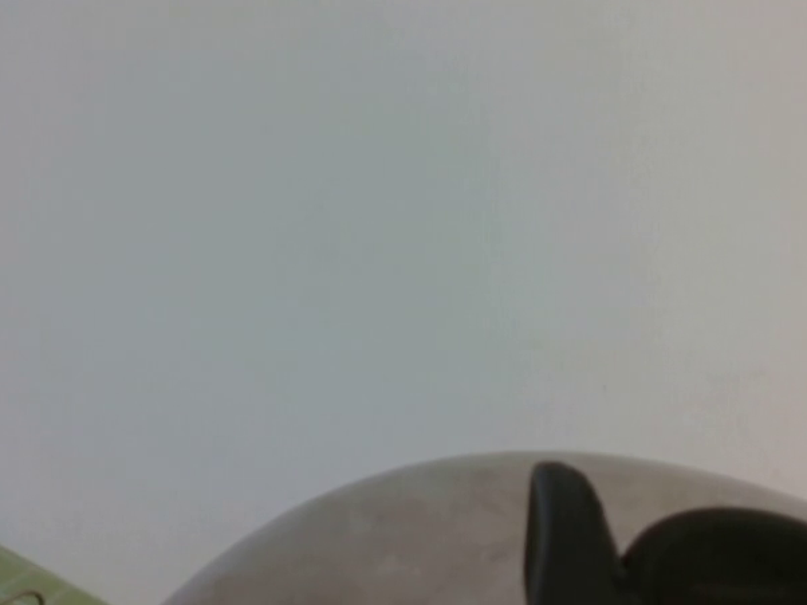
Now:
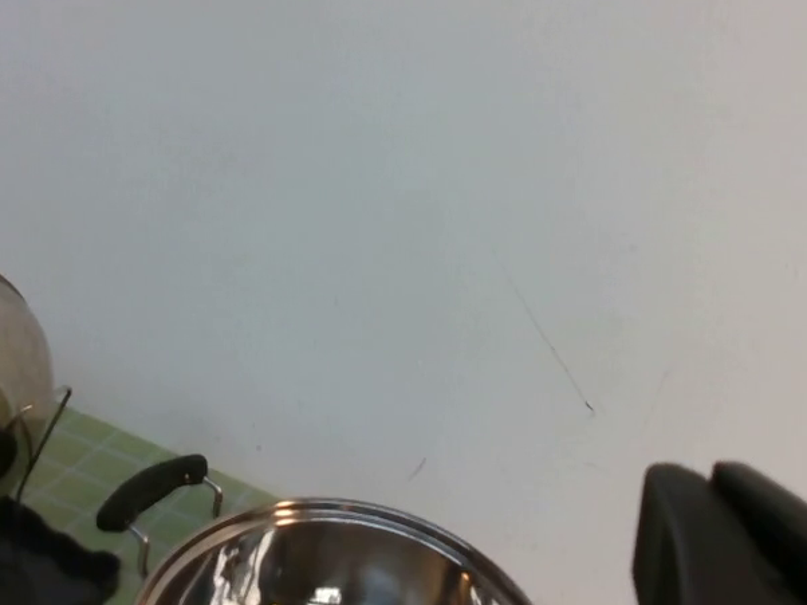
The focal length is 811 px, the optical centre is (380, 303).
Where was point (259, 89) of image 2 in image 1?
[412, 274]
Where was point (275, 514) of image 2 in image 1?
out of view
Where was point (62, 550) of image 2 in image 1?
out of view
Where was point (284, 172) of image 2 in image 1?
[448, 377]
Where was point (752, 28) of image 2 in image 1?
out of view
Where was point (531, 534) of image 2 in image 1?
out of view
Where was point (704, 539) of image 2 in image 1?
on the gripper
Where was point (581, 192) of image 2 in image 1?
out of view
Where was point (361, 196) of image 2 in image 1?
[556, 405]
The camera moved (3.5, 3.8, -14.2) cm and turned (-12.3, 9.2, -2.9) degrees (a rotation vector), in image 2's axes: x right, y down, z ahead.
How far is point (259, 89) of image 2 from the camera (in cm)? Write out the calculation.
Same point in image 1: (412, 274)
Lens distortion: small
Without the rotation = (412, 274) rotated by (12.3, -9.2, 2.9) degrees = (286, 93)
Disparity in x = 286 − 259 = 27 px
Pixels from centre = 286 − 380 = -94 px
Depth = (focal length × move right − pixels from centre × move ahead) / disparity = (811 × 3.5 − (-94) × (-14.2)) / 27 = (2838.5 − 1334.8) / 27 = 1503.7 / 27 = 55.7 cm
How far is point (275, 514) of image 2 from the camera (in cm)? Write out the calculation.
Same point in image 1: out of view, so can't triangulate
Depth ≈ 49.8 cm
